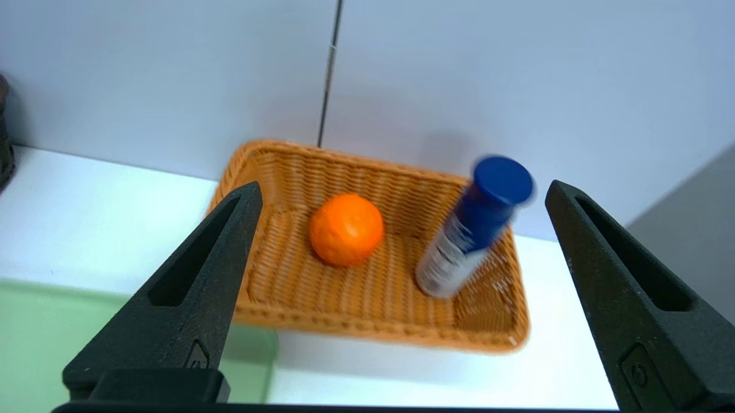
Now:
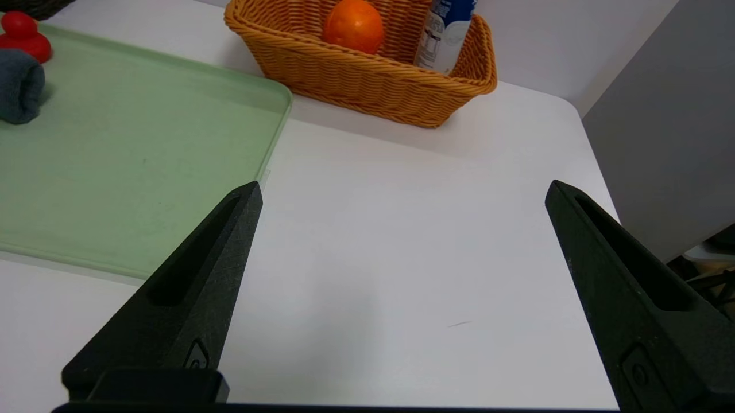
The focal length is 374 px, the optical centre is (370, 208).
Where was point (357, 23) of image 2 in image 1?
[353, 234]
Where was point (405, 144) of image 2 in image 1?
[419, 380]
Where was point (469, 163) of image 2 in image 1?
[496, 396]
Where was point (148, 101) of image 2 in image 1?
hidden
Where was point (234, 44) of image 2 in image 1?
hidden
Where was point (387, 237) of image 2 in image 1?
out of view
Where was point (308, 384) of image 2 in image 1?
out of view
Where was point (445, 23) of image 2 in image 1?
[464, 254]
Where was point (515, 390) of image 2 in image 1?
out of view
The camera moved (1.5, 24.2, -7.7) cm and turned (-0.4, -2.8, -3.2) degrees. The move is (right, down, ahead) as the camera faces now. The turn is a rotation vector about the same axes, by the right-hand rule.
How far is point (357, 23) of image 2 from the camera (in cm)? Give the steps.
Match in image 1: (353, 234)
Lens distortion: small
Without the rotation = (353, 234) rotated by (0.4, 2.8, 3.2) degrees = (370, 231)
Shift in y = 231 - 23 = 208 px
Pixels from centre = 231 - 208 = 23 px
Depth = (focal length × move down - pixels from centre × move ahead) / shift = (374 × 24.2 - 23 × (-7.7)) / 208 = (9050.8 - (-177.1)) / 208 = 9227.9 / 208 = 44.4 cm
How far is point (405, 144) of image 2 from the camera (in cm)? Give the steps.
Match in image 1: (419, 380)
Lens distortion: small
Without the rotation = (419, 380) rotated by (0.4, 2.8, 3.2) degrees = (428, 381)
Shift in y = 381 - 144 = 237 px
Pixels from centre = 381 - 208 = 173 px
Depth = (focal length × move down - pixels from centre × move ahead) / shift = (374 × 24.2 - 173 × (-7.7)) / 237 = (9050.8 - (-1332.1)) / 237 = 10382.9 / 237 = 43.8 cm
